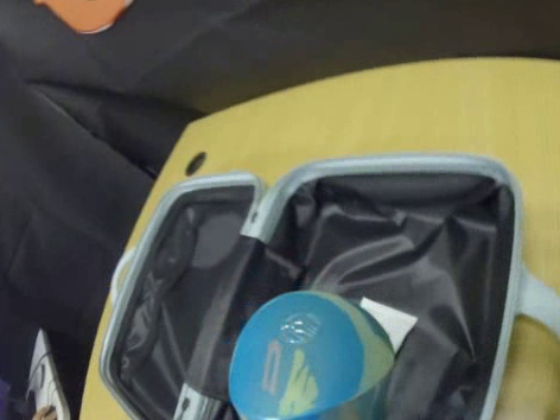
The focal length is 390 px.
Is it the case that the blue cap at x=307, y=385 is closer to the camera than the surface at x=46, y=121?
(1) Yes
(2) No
1

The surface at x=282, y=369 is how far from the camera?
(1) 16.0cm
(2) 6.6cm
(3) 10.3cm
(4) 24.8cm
2

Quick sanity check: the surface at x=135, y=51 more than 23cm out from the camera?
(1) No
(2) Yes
2

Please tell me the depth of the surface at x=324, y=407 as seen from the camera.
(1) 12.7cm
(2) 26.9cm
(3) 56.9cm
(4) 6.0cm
4

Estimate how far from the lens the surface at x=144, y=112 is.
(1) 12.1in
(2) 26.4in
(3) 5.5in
2

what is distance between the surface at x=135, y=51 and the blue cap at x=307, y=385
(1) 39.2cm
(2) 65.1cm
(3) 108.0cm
2

